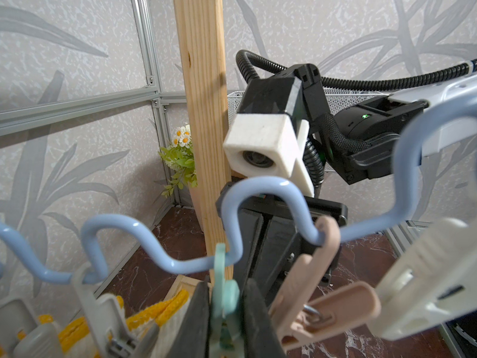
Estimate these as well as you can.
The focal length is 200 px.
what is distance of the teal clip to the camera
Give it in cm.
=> 6.4 centimeters.
